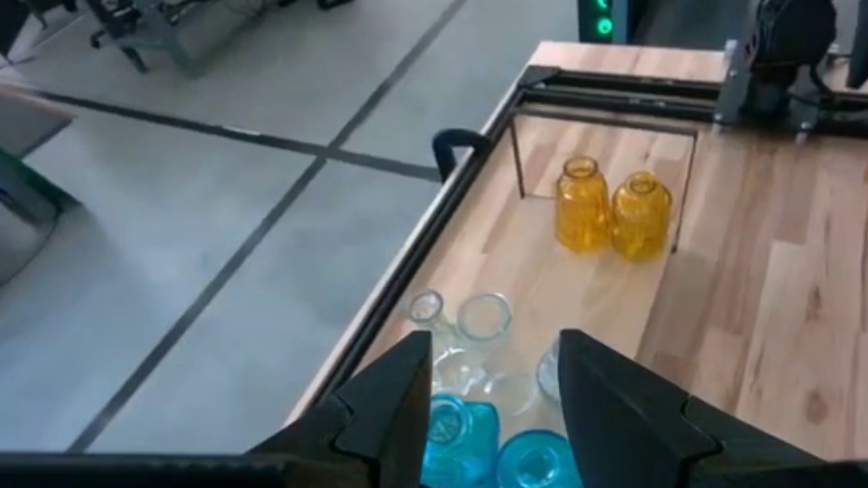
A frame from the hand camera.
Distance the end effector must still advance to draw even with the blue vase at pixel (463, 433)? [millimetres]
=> Something like 232 millimetres.
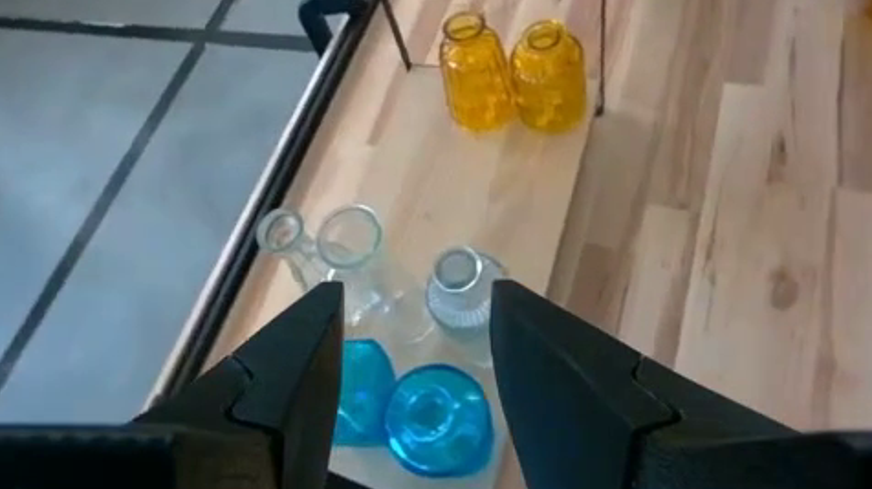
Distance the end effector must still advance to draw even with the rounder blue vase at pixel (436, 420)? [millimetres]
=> Something like 198 millimetres.
